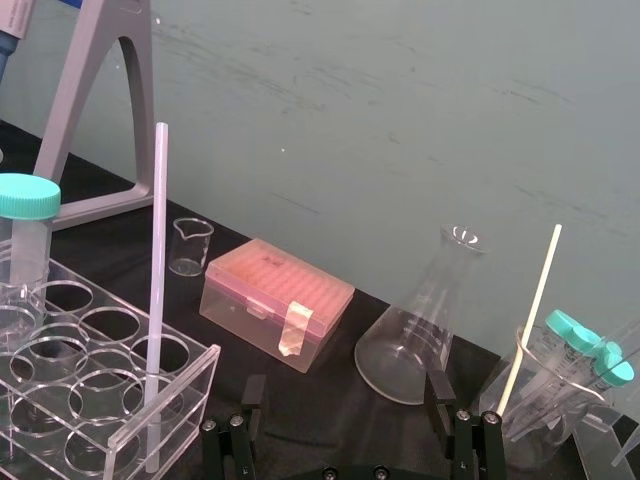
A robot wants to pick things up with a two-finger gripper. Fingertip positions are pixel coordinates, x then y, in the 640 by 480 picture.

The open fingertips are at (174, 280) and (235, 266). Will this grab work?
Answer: No

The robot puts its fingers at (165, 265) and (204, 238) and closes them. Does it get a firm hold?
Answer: Yes

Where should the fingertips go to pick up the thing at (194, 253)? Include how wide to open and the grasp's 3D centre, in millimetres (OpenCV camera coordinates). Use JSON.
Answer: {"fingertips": [[158, 246], [217, 257]], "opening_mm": 60, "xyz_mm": [-141, 6, 408]}

